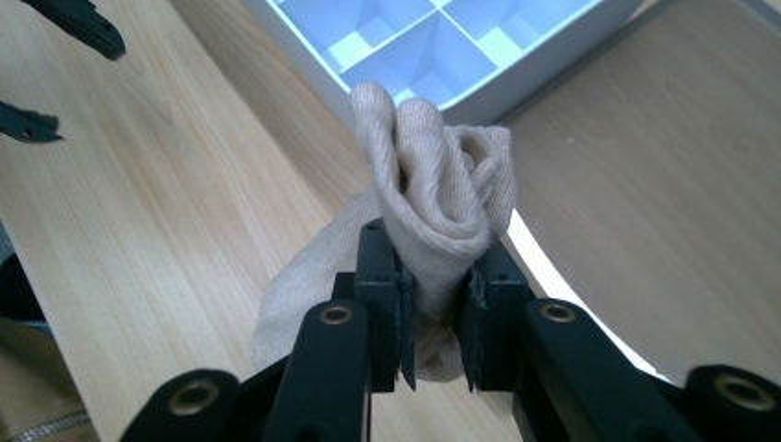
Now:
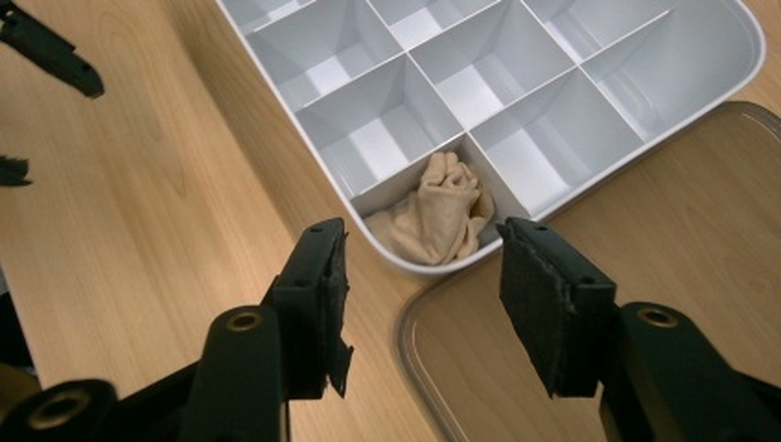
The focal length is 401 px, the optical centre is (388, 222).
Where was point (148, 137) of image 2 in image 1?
[131, 72]
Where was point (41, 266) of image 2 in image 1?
[34, 201]
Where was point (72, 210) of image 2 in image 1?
[61, 147]
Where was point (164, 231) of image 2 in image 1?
[154, 156]
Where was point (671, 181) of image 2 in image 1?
[647, 60]
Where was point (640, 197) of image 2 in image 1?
[618, 78]
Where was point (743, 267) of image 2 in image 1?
[727, 132]
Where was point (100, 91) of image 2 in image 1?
moved
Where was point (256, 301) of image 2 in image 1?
[250, 211]
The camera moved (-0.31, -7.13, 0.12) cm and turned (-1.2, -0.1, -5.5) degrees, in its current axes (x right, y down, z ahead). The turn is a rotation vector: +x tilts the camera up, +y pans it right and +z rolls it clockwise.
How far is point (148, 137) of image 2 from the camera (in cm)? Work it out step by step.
In image 1: (131, 72)
Lens distortion: small
Without the rotation = (131, 72) rotated by (1.2, 0.1, 5.5) degrees = (146, 38)
Parallax in y = 38 - 137 = -99 px
Pixels from centre = 38 - 222 = -184 px
Depth = (focal length * move down - pixels from centre * move ahead) / parallax = (401 * (-7.13) - (-184) * 0.12) / (-99) = (-2859.13 - (-22.08)) / (-99) = -2837.05 / (-99) = 28.7 cm
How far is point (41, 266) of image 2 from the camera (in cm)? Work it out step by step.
In image 1: (34, 201)
Lens distortion: small
Without the rotation = (34, 201) rotated by (1.2, 0.1, 5.5) degrees = (39, 159)
Parallax in y = 159 - 266 = -107 px
Pixels from centre = 159 - 222 = -63 px
Depth = (focal length * move down - pixels from centre * move ahead) / parallax = (401 * (-7.13) - (-63) * 0.12) / (-107) = (-2859.13 - (-7.56)) / (-107) = -2851.57 / (-107) = 26.7 cm
